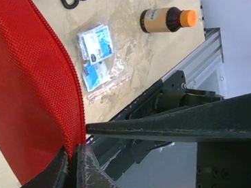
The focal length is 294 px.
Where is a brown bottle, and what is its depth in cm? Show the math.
Location: (167, 20)
Edge pixels: (139, 21), (197, 18)
Span in the image = √((197 − 139)² + (21 − 18)²) = 58 px
Real span ≈ 10.6 cm
Distance from the camera = focal length × real span ÷ span in the image = 294 × 10.6 ÷ 58 = 53.7 cm
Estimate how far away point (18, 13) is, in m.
0.14
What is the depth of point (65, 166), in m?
0.11
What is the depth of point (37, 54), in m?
0.14
